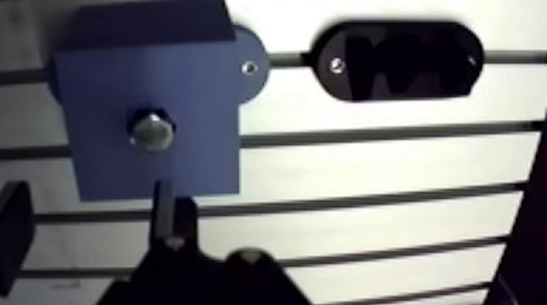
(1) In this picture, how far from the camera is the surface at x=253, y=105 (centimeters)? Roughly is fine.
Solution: 31 cm, roughly.
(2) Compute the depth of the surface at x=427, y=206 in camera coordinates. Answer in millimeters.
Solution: It's 366 mm away.
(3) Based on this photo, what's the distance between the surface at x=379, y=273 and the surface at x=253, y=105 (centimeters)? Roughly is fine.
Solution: About 17 cm.
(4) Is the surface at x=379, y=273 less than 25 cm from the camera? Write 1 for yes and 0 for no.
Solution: 0
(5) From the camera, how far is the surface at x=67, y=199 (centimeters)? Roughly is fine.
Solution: I'd estimate 32 cm.
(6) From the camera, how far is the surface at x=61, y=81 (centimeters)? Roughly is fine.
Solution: Maybe 21 cm.
